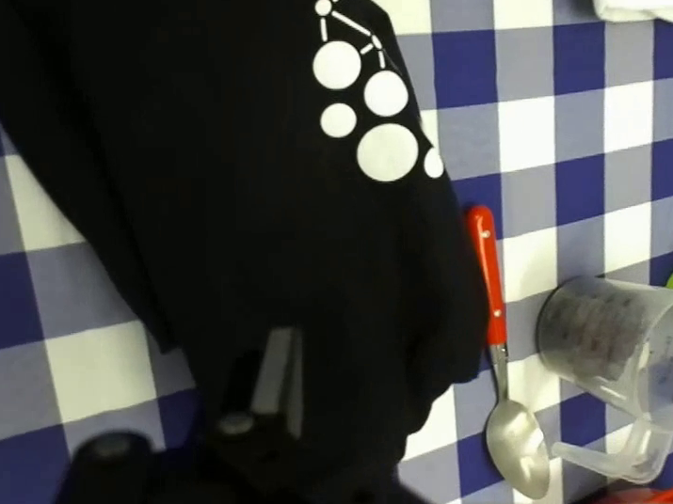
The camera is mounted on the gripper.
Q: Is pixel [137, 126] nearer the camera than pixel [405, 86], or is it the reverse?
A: Pixel [137, 126]
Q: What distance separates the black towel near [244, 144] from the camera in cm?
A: 28.3 cm
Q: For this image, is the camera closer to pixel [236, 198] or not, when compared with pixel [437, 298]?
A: Yes
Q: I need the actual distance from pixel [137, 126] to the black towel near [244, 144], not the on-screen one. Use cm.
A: 4.2 cm
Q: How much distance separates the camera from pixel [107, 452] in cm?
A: 10.4 cm
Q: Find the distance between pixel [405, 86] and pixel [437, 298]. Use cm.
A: 10.1 cm
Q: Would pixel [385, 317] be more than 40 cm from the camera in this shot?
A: No
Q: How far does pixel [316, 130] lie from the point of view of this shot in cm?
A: 29.7 cm
